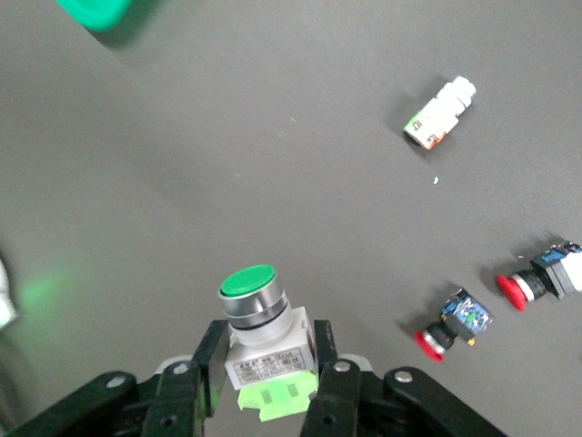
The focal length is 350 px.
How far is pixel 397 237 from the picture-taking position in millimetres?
372

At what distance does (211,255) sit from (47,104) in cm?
26.5

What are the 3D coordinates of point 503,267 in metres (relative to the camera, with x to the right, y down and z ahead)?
(0.215, 0.046, 0.358)

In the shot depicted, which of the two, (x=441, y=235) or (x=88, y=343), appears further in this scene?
(x=88, y=343)

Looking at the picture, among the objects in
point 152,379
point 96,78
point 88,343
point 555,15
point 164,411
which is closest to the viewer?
point 164,411

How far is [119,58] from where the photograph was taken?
38.5cm

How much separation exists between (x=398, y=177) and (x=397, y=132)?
1.78 inches

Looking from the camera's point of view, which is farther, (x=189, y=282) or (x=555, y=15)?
(x=189, y=282)

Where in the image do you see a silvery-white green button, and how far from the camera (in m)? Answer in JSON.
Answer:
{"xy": [261, 330], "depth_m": 0.144}

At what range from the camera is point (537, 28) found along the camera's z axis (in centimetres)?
30.6

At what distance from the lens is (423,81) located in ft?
1.094

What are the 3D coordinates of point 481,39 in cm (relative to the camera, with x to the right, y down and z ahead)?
(17.0, -16.5, 31.6)

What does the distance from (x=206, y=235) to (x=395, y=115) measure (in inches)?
9.66

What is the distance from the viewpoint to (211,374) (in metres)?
0.127

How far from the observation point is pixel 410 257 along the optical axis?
1.228 ft

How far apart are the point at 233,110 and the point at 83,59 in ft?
0.608

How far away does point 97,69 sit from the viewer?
0.393 metres

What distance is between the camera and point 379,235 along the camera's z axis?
1.231ft
